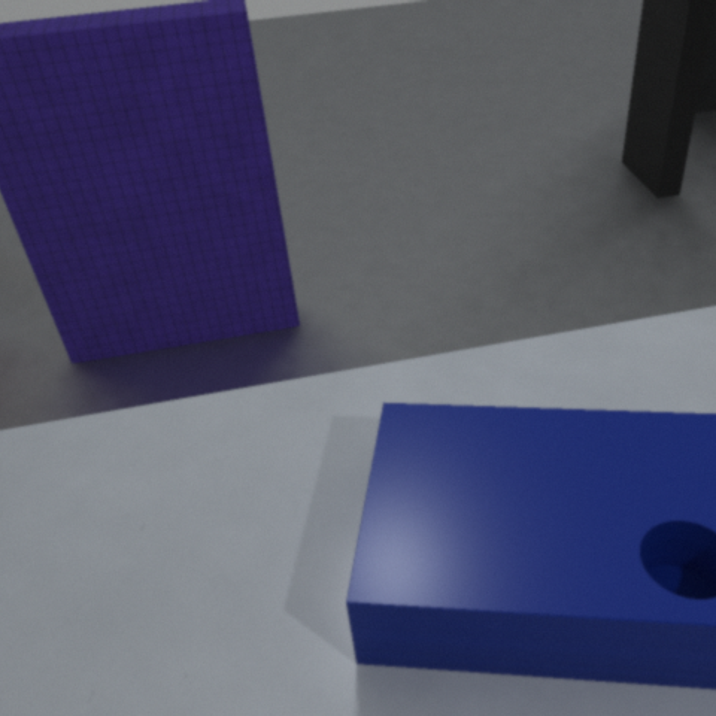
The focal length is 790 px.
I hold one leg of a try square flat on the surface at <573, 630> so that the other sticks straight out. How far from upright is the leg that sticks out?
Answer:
90 deg
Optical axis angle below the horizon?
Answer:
39 deg
